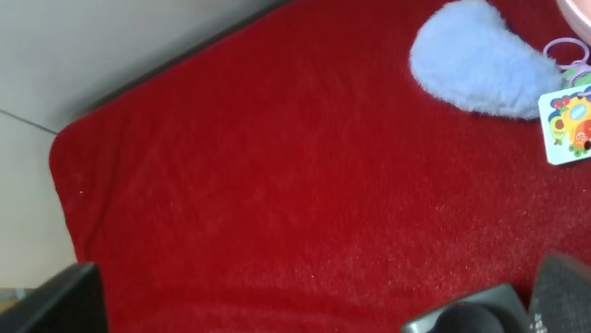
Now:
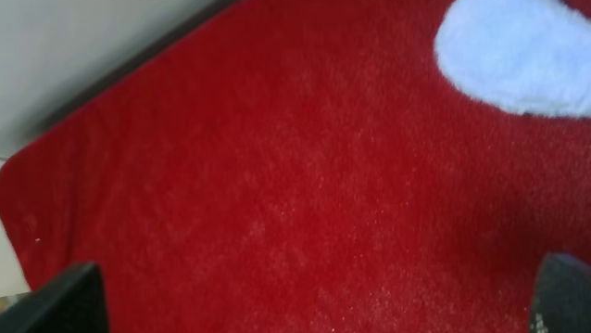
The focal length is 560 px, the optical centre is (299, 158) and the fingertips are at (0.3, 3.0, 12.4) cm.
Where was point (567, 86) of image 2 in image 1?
[503, 89]
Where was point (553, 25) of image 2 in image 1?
[497, 44]
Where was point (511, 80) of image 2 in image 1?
[462, 81]
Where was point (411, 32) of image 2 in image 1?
[395, 48]
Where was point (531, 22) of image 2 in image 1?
[481, 42]
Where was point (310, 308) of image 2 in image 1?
[296, 258]
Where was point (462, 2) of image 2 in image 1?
[431, 23]
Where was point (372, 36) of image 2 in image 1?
[365, 49]
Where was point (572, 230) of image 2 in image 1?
[508, 208]
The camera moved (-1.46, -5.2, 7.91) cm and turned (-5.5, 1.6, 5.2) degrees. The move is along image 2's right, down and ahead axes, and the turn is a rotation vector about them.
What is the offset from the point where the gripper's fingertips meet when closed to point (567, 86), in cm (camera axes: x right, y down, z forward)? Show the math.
In image 1: (503, 89)
Lens distortion: small
With the camera's turn undone = (503, 89) rotated by (5.5, -1.6, -5.2) degrees = (479, 17)
Parallax in x = 479 - 567 = -88 px
Pixels from centre = 479 - 299 = 180 px
Depth = (focal length * move right - pixels from centre * move ahead) / parallax = (560 * (-1.46) - 180 * 7.91) / (-88) = (-817.6 - 1423.8) / (-88) = -2241.4 / (-88) = 25.5 cm
Right of the camera ~ 12.0 cm
Down from the camera ~ -3.2 cm
Offset = (right, down, depth) - fingertips = (12.0, -3.2, 25.5) - (0.3, 3.0, 12.4) = (11.7, -6.2, 13.1) cm
Between the fingers? no
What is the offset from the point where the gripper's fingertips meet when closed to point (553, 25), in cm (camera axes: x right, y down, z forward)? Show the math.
In image 1: (497, 44)
Lens distortion: small
With the camera's turn undone = (497, 44) rotated by (5.5, -1.6, -5.2) degrees = (471, -29)
Parallax in x = 471 - 553 = -82 px
Pixels from centre = 471 - 299 = 172 px
Depth = (focal length * move right - pixels from centre * move ahead) / parallax = (560 * (-1.46) - 172 * 7.91) / (-82) = (-817.6 - 1360.52) / (-82) = -2178.12 / (-82) = 26.6 cm
Right of the camera ~ 11.9 cm
Down from the camera ~ -6.2 cm
Offset = (right, down, depth) - fingertips = (11.9, -6.2, 26.6) - (0.3, 3.0, 12.4) = (11.6, -9.2, 14.2) cm
Between the fingers? no
